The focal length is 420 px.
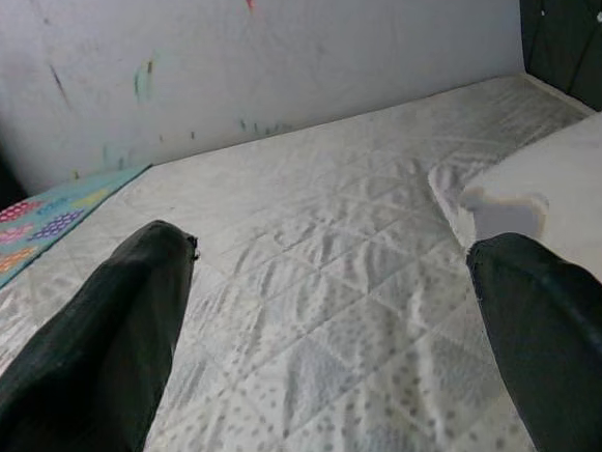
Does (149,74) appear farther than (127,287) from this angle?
Yes

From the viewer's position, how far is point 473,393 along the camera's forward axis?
1.243ft

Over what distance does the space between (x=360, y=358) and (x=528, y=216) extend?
219mm

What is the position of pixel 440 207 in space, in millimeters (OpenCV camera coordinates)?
(225, -29, 671)

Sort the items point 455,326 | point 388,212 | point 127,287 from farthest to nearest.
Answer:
point 388,212 > point 455,326 > point 127,287

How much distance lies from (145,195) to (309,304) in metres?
0.810

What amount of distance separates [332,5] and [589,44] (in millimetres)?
666

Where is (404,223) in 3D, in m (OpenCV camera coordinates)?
(0.164, -0.004, 0.661)

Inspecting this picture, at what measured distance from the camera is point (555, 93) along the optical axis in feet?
3.004

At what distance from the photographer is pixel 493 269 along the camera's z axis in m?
0.090

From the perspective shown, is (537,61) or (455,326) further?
(537,61)

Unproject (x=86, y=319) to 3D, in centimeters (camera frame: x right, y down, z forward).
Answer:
(-3.2, 1.4, 6.2)

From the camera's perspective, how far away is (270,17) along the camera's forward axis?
1227 mm

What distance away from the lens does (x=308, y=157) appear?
1.065 meters

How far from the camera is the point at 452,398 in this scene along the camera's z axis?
0.380 m

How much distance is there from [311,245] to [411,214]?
0.170 metres

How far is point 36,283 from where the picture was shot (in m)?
0.899

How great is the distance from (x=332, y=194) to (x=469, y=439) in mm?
548

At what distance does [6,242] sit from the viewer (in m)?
1.200

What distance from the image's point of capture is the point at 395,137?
100.5 centimetres

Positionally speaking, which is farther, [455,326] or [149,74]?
[149,74]

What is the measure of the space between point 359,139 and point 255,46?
0.477 meters

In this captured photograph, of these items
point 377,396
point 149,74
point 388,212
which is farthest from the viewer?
point 149,74
